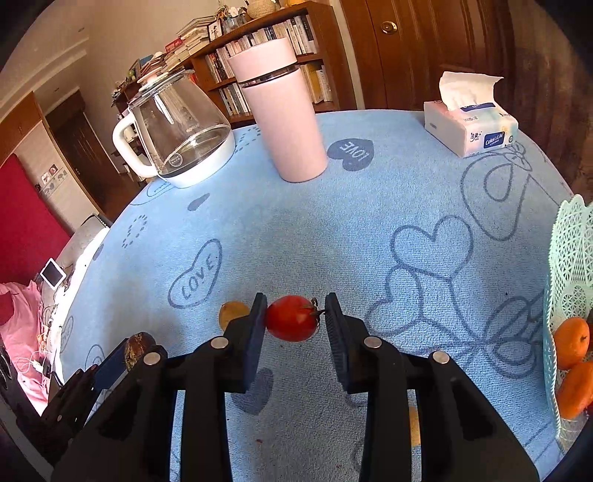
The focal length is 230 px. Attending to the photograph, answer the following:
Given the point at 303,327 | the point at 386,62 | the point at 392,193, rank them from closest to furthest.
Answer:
1. the point at 303,327
2. the point at 392,193
3. the point at 386,62

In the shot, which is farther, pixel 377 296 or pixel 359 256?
pixel 359 256

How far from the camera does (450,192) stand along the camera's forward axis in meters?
0.183

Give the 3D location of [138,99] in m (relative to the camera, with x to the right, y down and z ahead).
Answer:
(-0.235, -0.217, 0.231)

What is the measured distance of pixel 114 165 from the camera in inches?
134.62

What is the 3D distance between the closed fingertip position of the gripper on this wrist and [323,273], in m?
0.054

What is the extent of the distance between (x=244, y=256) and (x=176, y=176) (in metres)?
0.214

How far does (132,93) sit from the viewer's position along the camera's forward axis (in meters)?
1.510

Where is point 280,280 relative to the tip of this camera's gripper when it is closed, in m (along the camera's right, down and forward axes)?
(-0.013, -0.006, 0.054)

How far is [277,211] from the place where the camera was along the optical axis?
0.767 feet

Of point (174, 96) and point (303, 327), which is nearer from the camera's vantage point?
point (303, 327)

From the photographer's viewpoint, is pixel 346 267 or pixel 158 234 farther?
pixel 158 234

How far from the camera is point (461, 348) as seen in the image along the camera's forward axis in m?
0.107

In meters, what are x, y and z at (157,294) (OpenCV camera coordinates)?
(-0.149, 0.056, 0.211)

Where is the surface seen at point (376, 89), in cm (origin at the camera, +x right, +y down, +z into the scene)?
(41.5, -77.4, 90.2)

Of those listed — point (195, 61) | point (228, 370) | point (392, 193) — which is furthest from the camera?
point (195, 61)

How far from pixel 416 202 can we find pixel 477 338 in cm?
13.1

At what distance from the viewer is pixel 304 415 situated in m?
0.115

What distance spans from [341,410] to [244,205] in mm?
223

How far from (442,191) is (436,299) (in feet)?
0.378

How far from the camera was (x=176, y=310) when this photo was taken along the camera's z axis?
193 mm

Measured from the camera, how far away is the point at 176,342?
0.562 ft

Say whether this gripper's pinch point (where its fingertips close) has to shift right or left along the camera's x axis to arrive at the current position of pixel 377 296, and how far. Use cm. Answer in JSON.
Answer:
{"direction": "right", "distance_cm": 5.8}

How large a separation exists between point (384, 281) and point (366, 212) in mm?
70

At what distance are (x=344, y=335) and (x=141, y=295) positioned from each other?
0.239 metres

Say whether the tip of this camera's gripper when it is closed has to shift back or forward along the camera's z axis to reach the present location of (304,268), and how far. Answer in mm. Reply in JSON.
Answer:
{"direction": "forward", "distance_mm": 54}

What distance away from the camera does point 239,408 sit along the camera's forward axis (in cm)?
12.6
